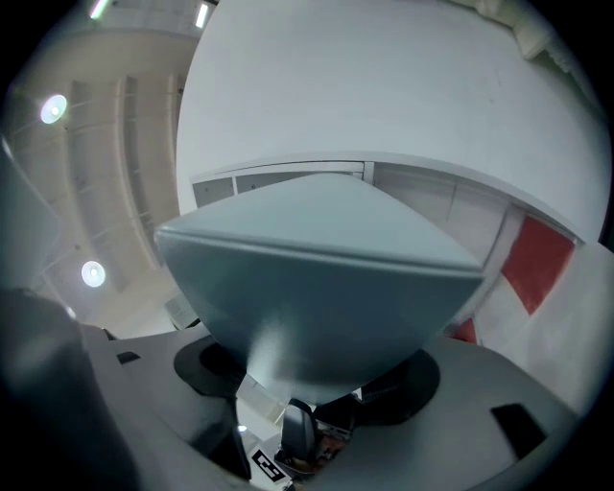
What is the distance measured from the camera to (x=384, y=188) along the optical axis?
40.9 centimetres

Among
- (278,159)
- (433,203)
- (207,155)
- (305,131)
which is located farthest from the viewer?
(207,155)

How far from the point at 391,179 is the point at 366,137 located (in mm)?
147

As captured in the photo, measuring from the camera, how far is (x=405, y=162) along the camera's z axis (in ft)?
0.56

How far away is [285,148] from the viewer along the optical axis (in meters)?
0.48

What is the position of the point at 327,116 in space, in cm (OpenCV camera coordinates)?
(6.7, -40.8, 36.7)

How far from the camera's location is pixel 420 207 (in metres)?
0.37

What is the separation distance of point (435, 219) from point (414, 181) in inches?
5.21

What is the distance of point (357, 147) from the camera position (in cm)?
36.8

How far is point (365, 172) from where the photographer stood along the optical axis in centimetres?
20.7

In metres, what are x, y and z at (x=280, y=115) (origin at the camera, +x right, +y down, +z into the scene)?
(-0.096, -0.487, 0.432)

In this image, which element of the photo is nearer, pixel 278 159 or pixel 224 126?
pixel 278 159

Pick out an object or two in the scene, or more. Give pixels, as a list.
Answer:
- folder (317, 278)

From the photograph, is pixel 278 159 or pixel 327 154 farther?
pixel 278 159

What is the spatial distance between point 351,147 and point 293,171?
24.8cm

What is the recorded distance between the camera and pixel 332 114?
1.178ft

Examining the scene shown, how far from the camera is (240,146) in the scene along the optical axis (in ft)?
1.88

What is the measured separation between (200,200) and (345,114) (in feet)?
2.11
